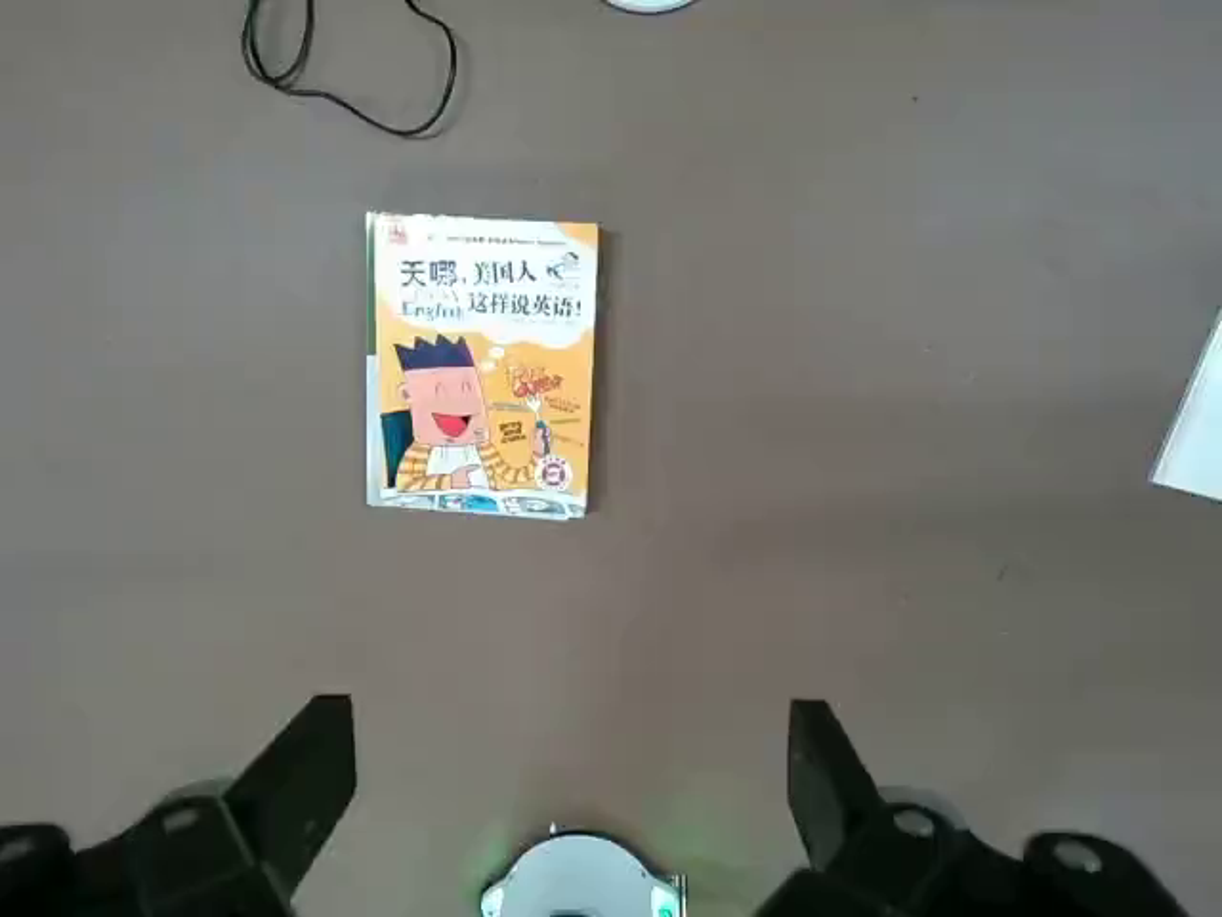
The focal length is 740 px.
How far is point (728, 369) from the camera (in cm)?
61.8
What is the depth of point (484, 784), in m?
0.711
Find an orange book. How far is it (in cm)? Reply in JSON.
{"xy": [482, 365], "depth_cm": 59.7}
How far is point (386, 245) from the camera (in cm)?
58.1
